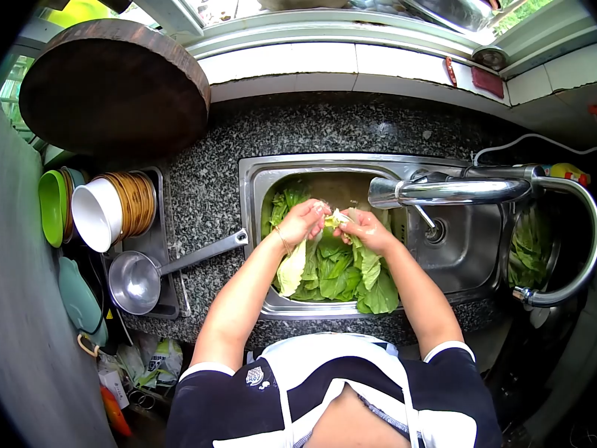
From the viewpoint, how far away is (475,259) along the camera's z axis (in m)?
0.548

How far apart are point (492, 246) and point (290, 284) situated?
22.93 inches

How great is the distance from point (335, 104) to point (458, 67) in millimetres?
264

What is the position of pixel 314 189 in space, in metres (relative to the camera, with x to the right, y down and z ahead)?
(0.041, -0.086, 0.577)

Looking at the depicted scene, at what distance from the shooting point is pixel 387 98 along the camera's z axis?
0.381 meters

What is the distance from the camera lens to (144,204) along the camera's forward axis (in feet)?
1.382

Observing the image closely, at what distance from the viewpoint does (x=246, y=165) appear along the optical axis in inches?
18.61

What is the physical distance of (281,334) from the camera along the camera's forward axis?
1.704 ft

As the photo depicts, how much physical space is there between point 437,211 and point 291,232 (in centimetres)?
62.3

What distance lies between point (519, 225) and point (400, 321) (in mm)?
410

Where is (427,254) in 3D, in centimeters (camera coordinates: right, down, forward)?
(41.4, 9.5, 65.3)

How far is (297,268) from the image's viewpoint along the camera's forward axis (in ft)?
1.342

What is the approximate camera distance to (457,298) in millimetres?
500

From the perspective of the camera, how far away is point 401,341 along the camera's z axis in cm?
50.1

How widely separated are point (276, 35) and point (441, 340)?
22.81 inches

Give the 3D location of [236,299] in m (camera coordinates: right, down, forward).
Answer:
(-0.101, 0.121, 0.350)

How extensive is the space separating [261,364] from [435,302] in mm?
295

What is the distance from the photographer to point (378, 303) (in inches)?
18.77
